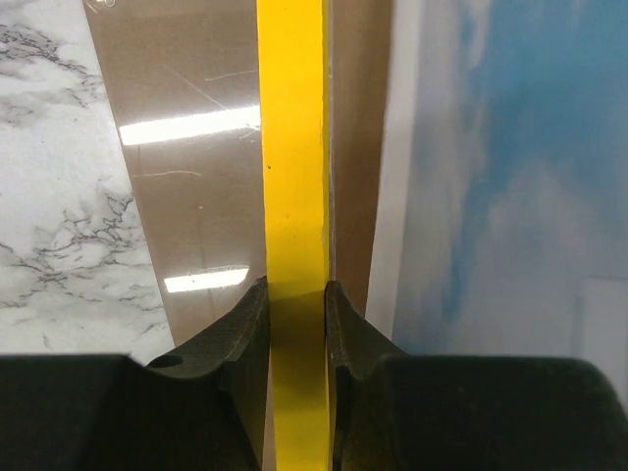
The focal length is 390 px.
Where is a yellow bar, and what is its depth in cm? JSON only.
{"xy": [290, 25], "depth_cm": 11.0}
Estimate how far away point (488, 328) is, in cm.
22.6
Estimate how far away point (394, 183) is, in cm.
20.4
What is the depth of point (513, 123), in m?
0.20
